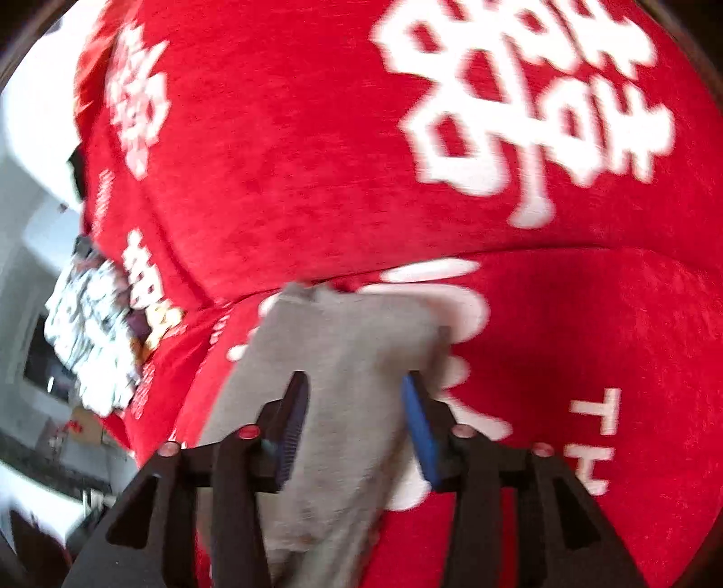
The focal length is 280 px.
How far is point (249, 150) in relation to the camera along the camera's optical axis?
0.19 m

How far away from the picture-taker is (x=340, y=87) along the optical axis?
13.3 centimetres

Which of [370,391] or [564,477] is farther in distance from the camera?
[370,391]

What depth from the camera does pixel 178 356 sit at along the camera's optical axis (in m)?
0.56

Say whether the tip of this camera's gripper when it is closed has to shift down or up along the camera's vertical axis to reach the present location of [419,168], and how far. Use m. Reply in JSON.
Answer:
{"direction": "up", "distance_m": 0.124}

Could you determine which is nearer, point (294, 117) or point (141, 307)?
point (294, 117)

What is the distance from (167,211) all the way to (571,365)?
0.49 m

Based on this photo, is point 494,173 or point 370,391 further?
point 370,391

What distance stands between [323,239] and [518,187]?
17.0cm

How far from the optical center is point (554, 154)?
0.355 ft

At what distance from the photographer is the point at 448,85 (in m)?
0.11

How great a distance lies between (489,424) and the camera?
5.88 inches

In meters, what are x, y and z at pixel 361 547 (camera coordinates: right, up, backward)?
(0.005, -0.156, -0.132)

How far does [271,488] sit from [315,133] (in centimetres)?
19.9

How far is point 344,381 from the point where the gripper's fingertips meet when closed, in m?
0.08

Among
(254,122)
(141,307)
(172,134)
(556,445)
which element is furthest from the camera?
(141,307)

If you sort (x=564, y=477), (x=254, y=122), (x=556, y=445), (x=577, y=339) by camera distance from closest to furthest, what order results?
1. (x=564, y=477)
2. (x=556, y=445)
3. (x=577, y=339)
4. (x=254, y=122)

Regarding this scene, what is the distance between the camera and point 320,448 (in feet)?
0.59

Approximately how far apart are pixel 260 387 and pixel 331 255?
140 mm

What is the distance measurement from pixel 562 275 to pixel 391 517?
21.5cm

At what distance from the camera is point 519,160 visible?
12.2 cm

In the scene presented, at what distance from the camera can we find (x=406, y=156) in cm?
15.3

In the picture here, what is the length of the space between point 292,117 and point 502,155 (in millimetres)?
142

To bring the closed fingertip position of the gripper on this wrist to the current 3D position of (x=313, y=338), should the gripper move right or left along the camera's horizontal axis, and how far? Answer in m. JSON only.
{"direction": "left", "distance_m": 0.038}

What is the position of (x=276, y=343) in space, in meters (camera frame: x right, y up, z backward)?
(-0.074, -0.033, -0.255)

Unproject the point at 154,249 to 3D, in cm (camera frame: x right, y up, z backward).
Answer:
(-43.4, 12.8, -48.0)

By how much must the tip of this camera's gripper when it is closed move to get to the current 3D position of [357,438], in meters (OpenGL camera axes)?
(0.001, -0.052, -0.047)
